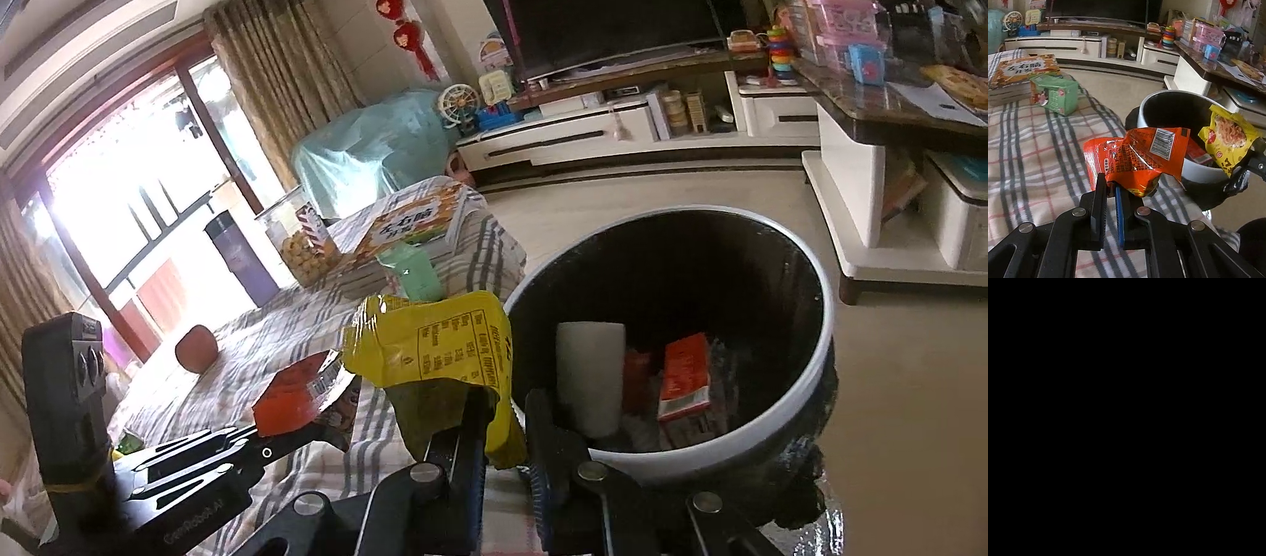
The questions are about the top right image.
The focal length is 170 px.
Q: Does the orange snack wrapper at (1141,157) fall at a range of less than 0.3 m from the camera? Write 1 for yes and 0 for no.
A: 1
Q: Depth to the cluttered side counter at (1243,64), please. Answer in meters. Number only.
A: 1.006
Q: Does the white bin at (1197,171) appear deeper in the image than the green box at (1054,94)? Write 1 for yes and 0 for no.
A: 0
Q: What is the distance between the camera and the yellow wrapper at (1228,138)? Answer in meters. Number only.
A: 0.133
Q: Depth-wise, which is further back, point (1098,24) or point (1070,238)?
A: point (1098,24)
